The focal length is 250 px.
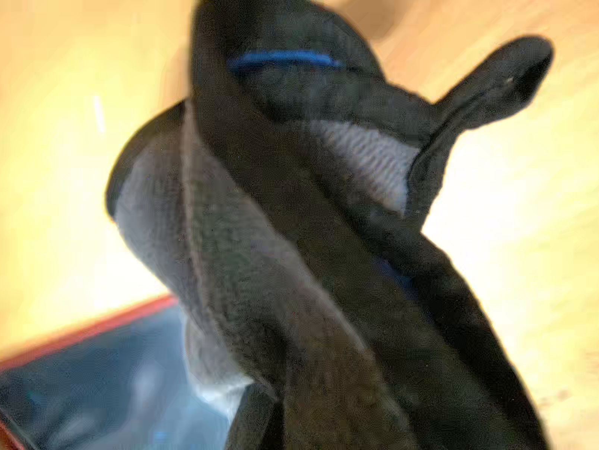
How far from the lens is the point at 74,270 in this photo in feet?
0.534

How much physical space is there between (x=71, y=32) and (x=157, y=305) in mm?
149

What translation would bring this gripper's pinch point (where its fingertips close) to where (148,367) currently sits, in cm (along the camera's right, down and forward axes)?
(-10.8, 4.5, 8.5)

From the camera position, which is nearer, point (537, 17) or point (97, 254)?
point (537, 17)

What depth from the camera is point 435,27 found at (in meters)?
0.124

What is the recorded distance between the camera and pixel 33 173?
0.147 m

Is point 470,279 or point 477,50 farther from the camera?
point 470,279

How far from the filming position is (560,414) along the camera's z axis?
0.187m

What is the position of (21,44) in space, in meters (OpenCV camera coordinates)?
(-0.145, -0.088, 0.130)

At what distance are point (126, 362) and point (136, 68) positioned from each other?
177 mm

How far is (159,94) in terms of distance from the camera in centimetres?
13.5

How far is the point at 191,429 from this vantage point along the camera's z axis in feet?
0.638

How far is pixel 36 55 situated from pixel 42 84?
0.041 feet

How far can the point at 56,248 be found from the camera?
159 millimetres

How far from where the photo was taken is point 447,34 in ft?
0.410

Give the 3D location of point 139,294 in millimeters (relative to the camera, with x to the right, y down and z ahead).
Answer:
(-106, 43, 166)

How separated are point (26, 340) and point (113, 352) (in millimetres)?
63

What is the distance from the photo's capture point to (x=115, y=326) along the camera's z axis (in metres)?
0.172

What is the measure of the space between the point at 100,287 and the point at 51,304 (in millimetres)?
39

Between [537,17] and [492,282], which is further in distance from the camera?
[492,282]

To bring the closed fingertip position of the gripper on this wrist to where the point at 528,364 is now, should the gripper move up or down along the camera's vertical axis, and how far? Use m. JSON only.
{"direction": "down", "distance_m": 0.041}

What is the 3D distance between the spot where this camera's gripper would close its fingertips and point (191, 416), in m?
0.152

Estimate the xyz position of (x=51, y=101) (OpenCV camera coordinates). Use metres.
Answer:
(-0.136, -0.063, 0.137)

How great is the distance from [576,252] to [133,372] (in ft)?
0.991

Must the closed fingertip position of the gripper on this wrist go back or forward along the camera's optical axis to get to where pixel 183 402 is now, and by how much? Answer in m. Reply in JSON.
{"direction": "forward", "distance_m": 0.092}

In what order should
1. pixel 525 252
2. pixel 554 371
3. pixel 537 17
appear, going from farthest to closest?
pixel 554 371
pixel 525 252
pixel 537 17

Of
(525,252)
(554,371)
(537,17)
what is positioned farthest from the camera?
(554,371)
